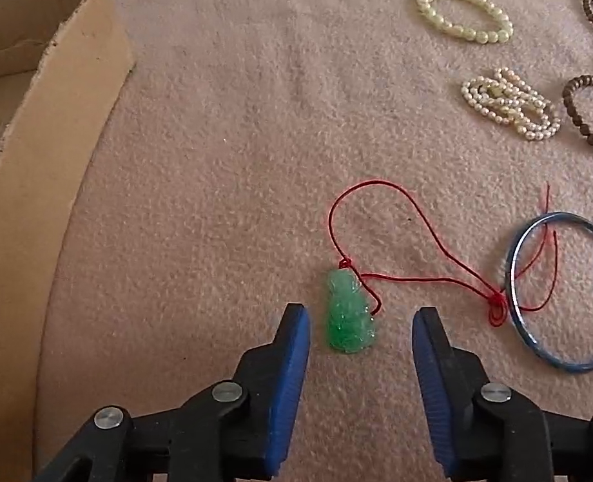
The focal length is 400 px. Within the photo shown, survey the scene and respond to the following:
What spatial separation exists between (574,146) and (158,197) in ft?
0.664

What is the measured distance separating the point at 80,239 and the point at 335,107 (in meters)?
0.133

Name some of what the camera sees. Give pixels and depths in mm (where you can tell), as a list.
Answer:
- blue bangle (572, 289)
- pink blanket (258, 119): 179 mm
- green pendant (349, 312): 137 mm

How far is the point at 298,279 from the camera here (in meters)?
0.147

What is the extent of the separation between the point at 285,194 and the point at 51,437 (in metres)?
0.148

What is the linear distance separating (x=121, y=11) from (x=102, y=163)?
14.0cm

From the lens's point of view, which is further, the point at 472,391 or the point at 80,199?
the point at 80,199

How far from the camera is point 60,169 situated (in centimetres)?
15.0

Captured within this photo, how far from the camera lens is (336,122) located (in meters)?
0.175

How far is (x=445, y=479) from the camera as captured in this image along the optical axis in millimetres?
115

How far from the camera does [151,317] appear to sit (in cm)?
14.7

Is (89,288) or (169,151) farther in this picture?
(169,151)

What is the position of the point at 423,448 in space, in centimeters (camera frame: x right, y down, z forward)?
(4.1, 7.3, 12.0)

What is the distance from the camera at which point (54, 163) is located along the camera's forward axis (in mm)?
144

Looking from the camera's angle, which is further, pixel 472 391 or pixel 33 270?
pixel 33 270

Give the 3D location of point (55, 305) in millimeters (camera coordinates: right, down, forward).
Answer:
(-107, 30, 151)

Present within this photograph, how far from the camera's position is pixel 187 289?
150mm

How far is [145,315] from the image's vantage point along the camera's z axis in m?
0.147
